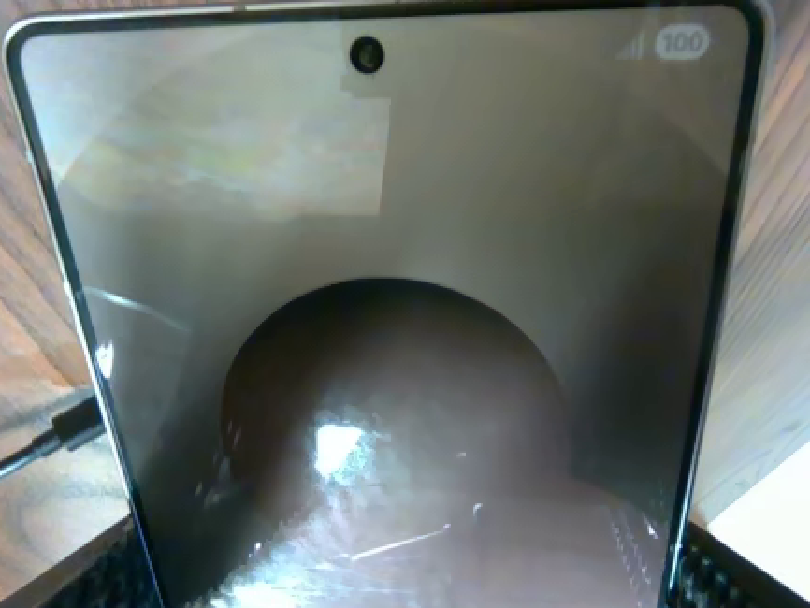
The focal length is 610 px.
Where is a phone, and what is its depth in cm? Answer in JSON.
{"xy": [393, 199], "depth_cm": 7.1}
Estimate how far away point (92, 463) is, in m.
0.217
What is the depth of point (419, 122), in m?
0.068
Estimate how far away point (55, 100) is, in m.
0.068
